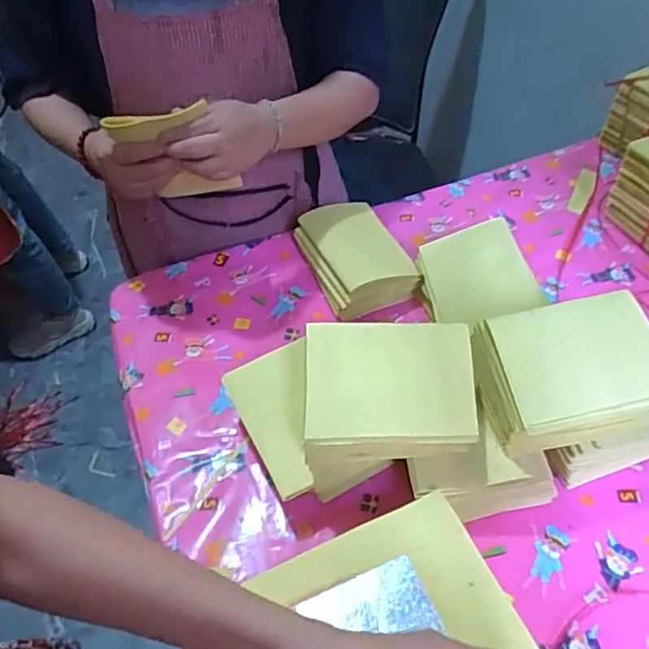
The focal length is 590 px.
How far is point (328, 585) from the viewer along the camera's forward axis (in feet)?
1.696

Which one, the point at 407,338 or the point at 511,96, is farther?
the point at 511,96

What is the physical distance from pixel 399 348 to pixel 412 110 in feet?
3.898

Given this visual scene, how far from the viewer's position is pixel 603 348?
1.859ft

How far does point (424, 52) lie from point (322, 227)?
0.935 m

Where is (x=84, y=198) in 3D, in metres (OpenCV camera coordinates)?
(-0.895, -0.468, 2.185)

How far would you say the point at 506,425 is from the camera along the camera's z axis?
56.3 centimetres

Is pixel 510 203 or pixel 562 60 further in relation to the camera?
pixel 562 60

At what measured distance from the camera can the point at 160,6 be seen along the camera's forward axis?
0.709 meters

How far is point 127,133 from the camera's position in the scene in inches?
25.44

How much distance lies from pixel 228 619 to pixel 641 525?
1.570ft

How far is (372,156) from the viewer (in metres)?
1.528

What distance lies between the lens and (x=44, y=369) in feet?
5.603

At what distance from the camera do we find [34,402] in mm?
1611

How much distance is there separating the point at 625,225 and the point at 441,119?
925 millimetres

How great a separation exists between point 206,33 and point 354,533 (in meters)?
0.604

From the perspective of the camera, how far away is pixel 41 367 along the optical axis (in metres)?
1.707

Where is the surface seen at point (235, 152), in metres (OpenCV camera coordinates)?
(-0.097, -0.188, 0.642)

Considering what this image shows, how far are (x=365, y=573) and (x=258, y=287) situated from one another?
44.0cm

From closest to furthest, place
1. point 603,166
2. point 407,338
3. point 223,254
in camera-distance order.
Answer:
point 407,338
point 223,254
point 603,166

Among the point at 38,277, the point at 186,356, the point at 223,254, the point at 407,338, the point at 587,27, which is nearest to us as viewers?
the point at 407,338

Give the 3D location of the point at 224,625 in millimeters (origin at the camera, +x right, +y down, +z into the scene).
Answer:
(-59, 178, 347)

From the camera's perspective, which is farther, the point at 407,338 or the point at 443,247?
the point at 443,247
